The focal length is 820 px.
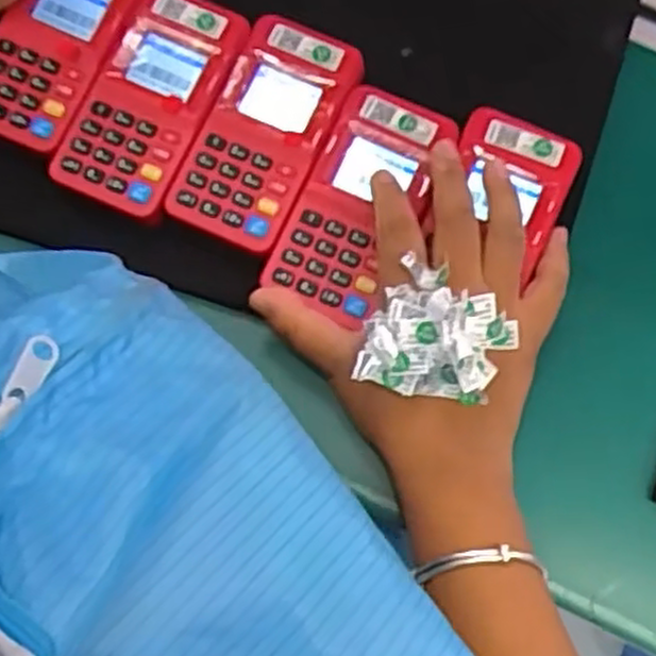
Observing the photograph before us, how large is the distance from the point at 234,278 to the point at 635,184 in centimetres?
22.2

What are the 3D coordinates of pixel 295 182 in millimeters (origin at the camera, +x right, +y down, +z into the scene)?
(-16, -73, 418)

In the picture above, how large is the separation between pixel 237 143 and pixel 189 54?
56mm

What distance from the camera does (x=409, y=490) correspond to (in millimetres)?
372

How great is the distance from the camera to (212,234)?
1.378ft

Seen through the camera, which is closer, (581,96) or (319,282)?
(319,282)

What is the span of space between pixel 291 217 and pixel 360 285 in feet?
0.160

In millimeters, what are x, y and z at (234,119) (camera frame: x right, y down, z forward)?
(-47, -106, 428)

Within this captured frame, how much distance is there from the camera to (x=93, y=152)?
0.430m

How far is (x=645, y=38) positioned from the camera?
456mm

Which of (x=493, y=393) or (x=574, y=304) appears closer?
(x=493, y=393)

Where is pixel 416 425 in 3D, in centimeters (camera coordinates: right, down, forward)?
(4.1, 4.5, 37.3)

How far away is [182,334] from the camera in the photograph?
1.023ft

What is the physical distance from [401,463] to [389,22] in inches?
11.54

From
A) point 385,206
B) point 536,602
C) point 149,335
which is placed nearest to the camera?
point 149,335

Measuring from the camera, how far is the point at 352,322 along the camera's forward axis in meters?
0.399

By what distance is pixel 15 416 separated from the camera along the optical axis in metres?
0.251

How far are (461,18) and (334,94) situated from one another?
12.5cm

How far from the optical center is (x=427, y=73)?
55.6 cm

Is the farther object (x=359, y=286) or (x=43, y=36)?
(x=43, y=36)

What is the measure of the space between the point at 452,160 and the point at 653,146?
0.127 metres

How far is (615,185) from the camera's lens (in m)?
0.439

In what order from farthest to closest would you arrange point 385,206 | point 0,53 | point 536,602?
point 0,53 → point 385,206 → point 536,602
